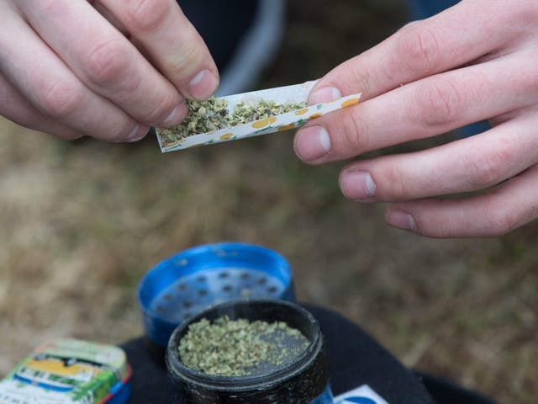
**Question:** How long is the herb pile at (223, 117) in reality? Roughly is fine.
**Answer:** ~2 in.

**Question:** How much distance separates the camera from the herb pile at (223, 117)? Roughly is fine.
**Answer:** ~15 in.

